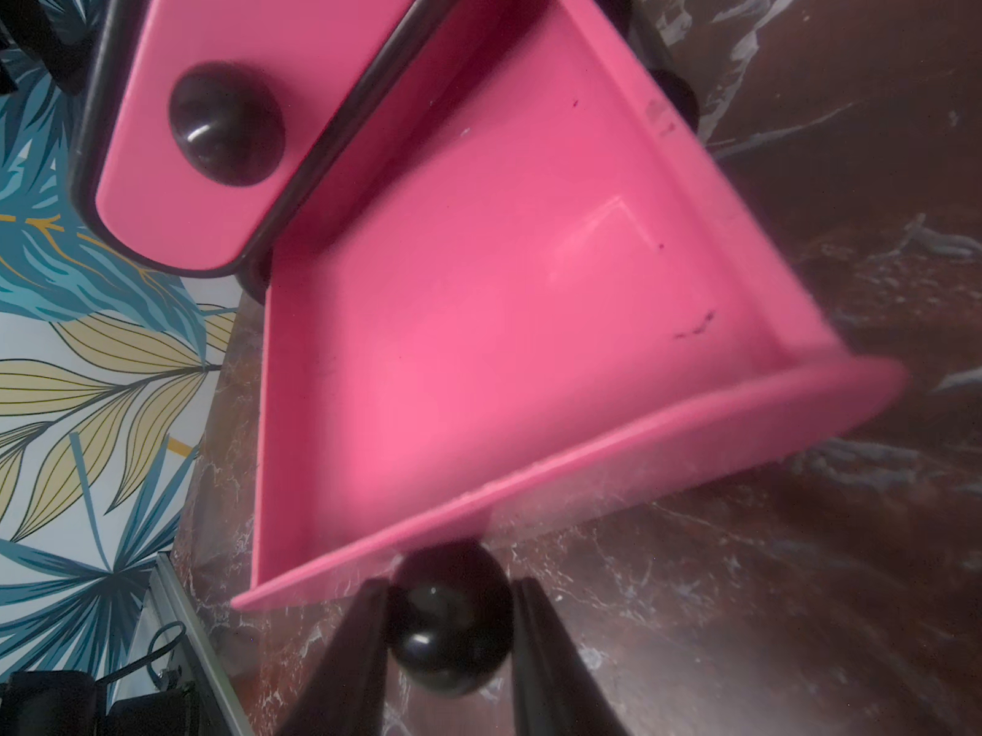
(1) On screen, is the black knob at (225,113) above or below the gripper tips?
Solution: above
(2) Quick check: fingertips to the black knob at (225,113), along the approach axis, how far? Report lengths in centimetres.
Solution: 6.4
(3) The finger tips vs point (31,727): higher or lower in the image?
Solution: higher
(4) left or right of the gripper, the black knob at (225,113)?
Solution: left
